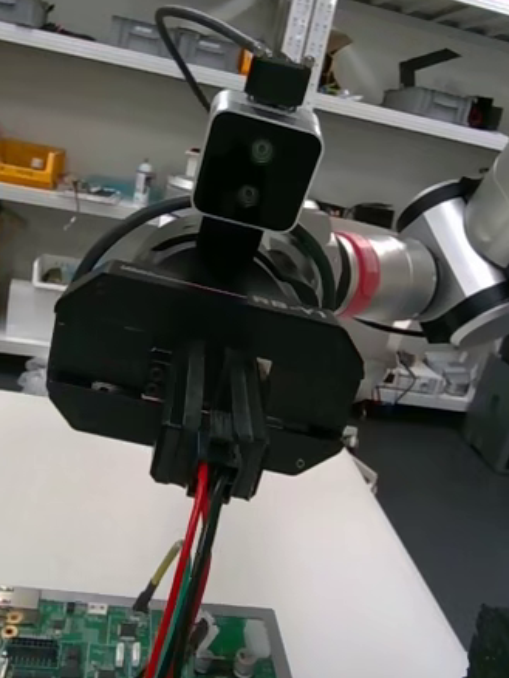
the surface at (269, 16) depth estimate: 9.3 ft
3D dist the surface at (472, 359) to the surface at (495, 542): 4.2 ft
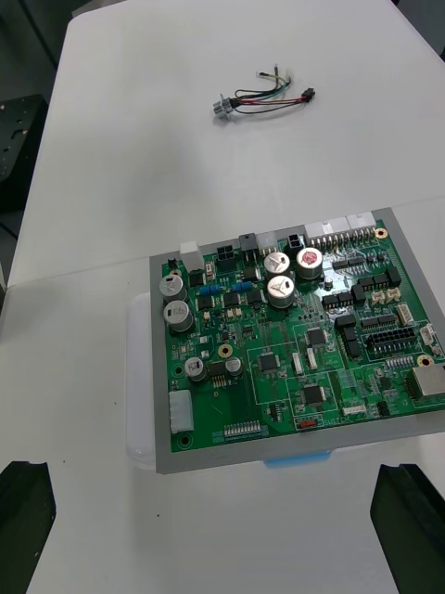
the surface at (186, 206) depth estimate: 1.7 ft
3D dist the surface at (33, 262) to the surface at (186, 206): 0.8 ft
